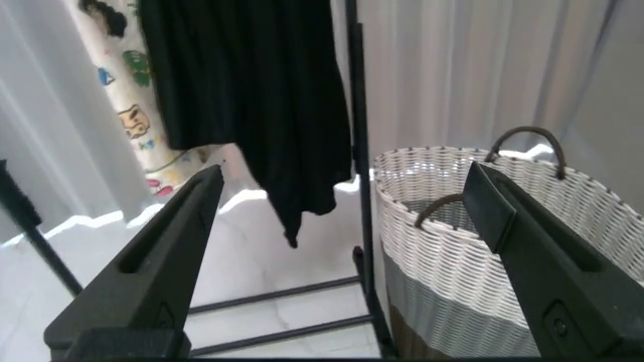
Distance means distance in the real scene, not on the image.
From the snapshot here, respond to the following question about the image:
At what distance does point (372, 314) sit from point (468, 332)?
361 millimetres

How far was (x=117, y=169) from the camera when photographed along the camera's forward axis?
4.488ft

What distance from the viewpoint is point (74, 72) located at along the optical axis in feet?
3.775

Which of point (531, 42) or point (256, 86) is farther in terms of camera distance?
point (531, 42)

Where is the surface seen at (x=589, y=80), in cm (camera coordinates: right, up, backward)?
(102.0, 36.9, -120.4)

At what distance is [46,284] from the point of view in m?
1.108

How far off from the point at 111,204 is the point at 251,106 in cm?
125.0

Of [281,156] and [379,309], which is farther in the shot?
[379,309]

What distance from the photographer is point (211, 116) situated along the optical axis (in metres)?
0.490

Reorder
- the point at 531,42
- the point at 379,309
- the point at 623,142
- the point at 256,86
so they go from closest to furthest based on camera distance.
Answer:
the point at 256,86, the point at 379,309, the point at 623,142, the point at 531,42

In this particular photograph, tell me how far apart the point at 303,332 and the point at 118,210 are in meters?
1.075

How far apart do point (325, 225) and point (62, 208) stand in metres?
1.175

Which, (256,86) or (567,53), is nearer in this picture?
(256,86)

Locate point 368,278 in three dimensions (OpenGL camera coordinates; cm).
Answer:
(14.0, -27.3, -89.7)

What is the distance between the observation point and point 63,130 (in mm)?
1246

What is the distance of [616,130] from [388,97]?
80.2cm

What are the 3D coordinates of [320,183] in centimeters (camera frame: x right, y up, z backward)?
(0.5, -0.9, -69.7)

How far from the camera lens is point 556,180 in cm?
64.3

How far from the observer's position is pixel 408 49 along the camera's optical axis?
1.270 metres

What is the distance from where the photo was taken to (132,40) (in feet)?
1.370

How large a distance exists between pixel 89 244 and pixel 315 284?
94.6 cm

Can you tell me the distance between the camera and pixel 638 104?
3.399 ft

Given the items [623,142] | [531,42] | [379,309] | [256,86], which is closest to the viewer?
[256,86]
